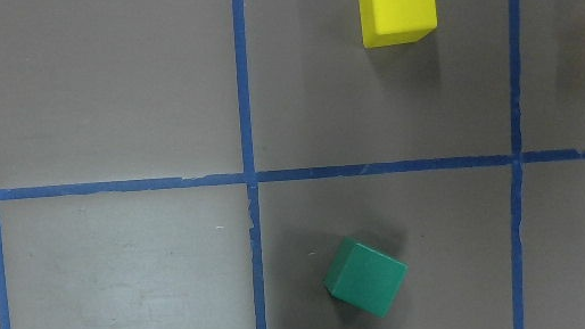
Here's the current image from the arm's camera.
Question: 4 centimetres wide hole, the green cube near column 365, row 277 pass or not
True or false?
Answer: false

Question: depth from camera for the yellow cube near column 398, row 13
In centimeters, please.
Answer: 41.7 centimetres

